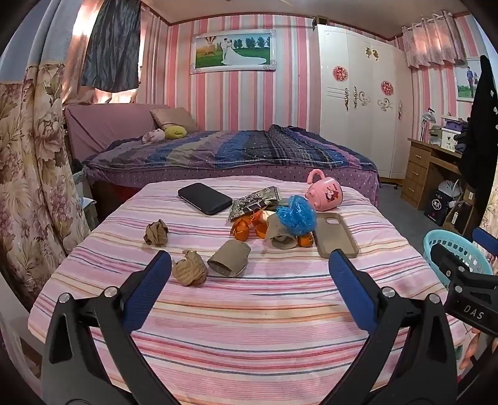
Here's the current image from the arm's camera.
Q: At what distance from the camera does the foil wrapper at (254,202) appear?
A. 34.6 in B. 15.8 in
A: B
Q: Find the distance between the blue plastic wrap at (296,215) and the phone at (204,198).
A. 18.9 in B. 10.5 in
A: B
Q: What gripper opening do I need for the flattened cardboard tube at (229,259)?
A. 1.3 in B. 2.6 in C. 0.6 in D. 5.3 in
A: B
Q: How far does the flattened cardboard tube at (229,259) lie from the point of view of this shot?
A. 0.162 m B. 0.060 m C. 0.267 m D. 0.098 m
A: C
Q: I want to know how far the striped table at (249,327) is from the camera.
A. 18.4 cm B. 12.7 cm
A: A
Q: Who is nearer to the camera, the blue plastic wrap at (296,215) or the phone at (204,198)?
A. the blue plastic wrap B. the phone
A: A
